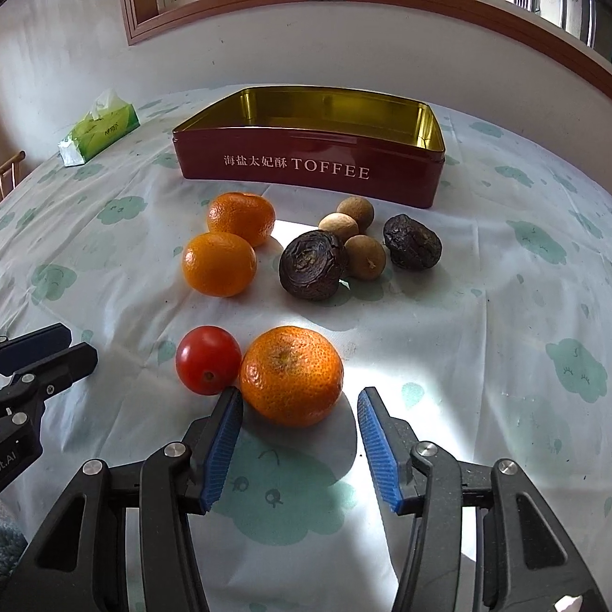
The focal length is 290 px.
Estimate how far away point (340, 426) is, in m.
0.12
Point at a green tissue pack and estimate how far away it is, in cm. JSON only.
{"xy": [111, 117], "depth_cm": 32.7}
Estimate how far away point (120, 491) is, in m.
0.06
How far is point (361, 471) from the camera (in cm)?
11.0
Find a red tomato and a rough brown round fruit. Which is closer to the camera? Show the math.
Red tomato: pixel (207, 358), depth: about 11.2 cm
Rough brown round fruit: pixel (367, 260), depth: about 15.0 cm
Comparison: 11.2 < 15.0
Closer: red tomato
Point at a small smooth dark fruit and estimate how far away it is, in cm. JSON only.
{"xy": [414, 247], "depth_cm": 14.6}
